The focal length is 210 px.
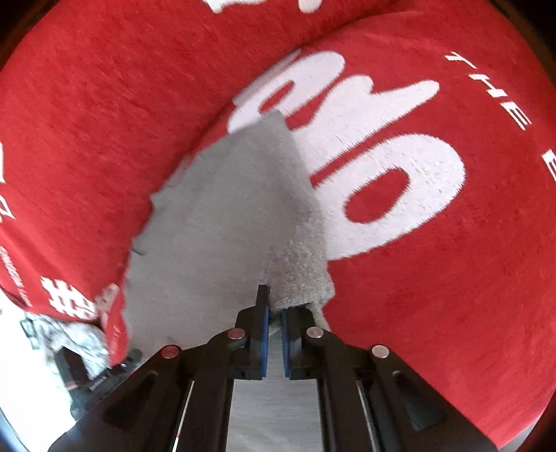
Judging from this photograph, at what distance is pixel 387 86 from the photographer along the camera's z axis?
0.115m

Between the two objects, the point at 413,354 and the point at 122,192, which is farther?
the point at 122,192

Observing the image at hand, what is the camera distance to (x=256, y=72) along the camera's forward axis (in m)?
0.181

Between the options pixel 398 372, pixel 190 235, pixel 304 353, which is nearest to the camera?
pixel 398 372

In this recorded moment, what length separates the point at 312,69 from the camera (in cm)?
15.8

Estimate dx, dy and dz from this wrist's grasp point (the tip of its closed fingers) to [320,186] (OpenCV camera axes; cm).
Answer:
(3.2, -7.1, 1.3)

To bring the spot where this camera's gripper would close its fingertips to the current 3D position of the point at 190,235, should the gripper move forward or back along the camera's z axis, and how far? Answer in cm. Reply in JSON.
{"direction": "forward", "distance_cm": 7.6}

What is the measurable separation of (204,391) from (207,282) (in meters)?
0.141

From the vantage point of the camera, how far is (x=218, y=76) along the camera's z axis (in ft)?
0.523

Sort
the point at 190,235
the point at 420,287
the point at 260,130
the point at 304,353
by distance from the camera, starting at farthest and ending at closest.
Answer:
the point at 190,235 → the point at 260,130 → the point at 420,287 → the point at 304,353

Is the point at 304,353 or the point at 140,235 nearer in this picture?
the point at 304,353

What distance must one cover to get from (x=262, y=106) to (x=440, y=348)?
9.83 inches

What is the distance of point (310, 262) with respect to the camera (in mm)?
126

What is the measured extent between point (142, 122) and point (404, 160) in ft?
0.745

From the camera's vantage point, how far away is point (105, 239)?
0.283m

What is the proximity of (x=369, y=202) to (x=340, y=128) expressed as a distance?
6.1 centimetres

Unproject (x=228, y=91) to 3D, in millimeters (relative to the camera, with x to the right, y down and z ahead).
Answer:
(-48, -157, 191)

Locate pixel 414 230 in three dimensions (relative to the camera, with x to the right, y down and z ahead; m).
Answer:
(0.081, -0.003, 0.103)

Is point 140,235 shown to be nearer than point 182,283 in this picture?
No

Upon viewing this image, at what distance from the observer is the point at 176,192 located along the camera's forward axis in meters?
0.241

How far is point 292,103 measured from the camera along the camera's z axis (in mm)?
166

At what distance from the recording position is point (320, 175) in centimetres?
14.3

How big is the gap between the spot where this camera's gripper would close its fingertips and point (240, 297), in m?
0.039

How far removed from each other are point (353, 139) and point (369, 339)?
132mm

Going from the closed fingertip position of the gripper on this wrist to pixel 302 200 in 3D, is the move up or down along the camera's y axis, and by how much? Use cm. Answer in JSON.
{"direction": "up", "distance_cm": 6.0}

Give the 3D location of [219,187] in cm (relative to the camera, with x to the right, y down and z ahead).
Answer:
(-4.7, -4.3, 18.3)

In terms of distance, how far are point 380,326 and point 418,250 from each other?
0.050 metres
